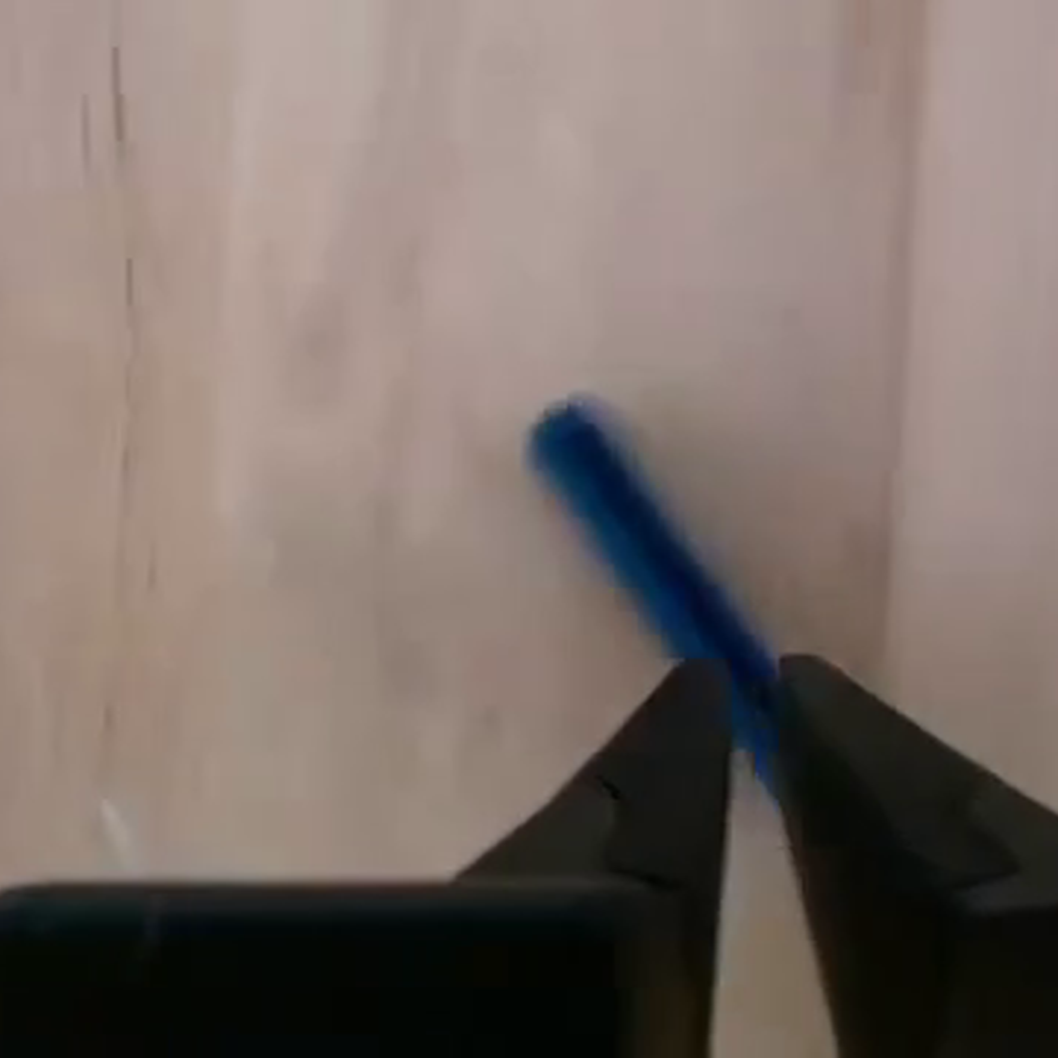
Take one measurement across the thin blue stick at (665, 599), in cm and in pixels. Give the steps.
True size ~ 1.1 cm
Opposite edges: (641, 617), (705, 571)
Size in pixels = sqrt((705 - 641)**2 + (617 - 571)**2) = 79 px
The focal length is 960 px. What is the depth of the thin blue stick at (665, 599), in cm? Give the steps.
Distance = focal length * true size / size in pixels = 960 * 1.1 / 79 = 13.4 cm
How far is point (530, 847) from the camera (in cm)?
6.4
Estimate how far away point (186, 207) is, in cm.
12.6
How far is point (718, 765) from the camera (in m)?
0.080
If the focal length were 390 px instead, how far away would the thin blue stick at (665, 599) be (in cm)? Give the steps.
Distance = focal length * true size / size in pixels = 390 * 1.1 / 79 = 5.4 cm
